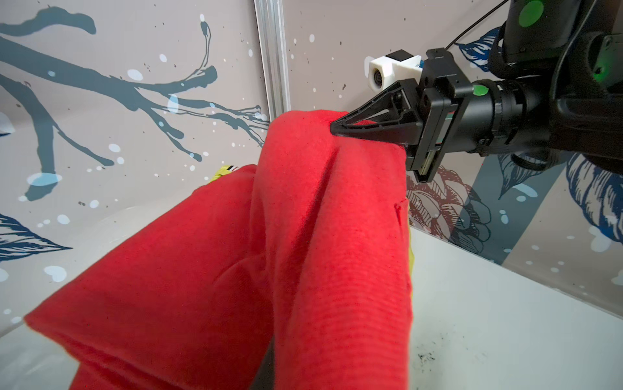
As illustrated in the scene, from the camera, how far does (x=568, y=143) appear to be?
15.3cm

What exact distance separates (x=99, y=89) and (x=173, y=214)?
276 mm

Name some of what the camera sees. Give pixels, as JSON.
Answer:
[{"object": "red trousers", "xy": [320, 252]}]

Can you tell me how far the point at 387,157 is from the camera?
182 millimetres

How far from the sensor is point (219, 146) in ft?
1.61

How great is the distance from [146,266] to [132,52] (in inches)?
13.53

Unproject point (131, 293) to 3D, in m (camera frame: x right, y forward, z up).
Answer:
(-0.113, 0.138, -0.061)

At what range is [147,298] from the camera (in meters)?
0.14

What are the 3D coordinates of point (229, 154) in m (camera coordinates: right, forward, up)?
(-0.188, 0.514, 0.078)

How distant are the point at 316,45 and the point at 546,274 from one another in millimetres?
539

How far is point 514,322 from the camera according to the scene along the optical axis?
269 millimetres

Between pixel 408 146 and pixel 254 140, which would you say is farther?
pixel 254 140

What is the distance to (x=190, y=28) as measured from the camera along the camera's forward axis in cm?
38.1

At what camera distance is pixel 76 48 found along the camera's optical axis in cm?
28.8

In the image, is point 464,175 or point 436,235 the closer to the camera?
point 464,175

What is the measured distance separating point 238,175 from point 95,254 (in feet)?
1.03

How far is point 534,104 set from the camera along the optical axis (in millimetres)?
169

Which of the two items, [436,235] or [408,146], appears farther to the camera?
[436,235]
